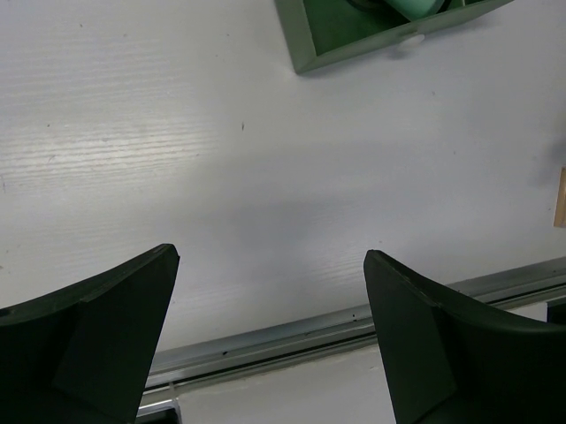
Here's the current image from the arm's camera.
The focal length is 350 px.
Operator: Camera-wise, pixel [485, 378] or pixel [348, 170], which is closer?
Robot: pixel [485, 378]
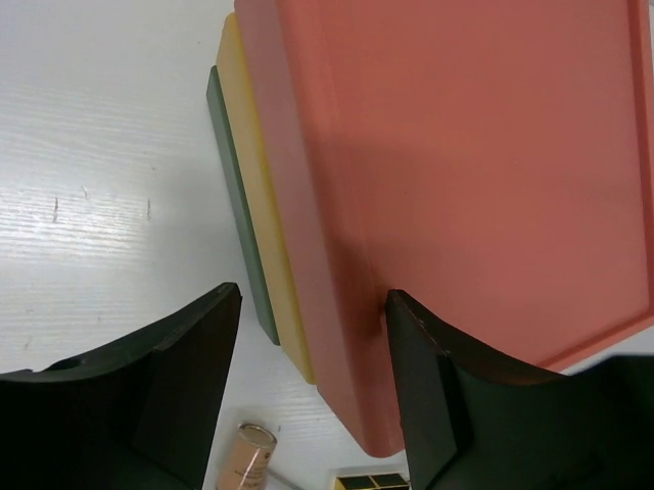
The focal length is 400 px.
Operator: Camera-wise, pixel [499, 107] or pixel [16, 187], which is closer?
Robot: pixel [499, 107]
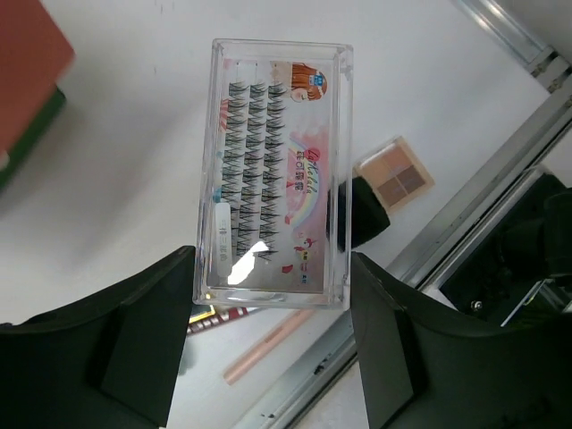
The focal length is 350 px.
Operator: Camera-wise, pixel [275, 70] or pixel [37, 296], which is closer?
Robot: pixel [275, 70]
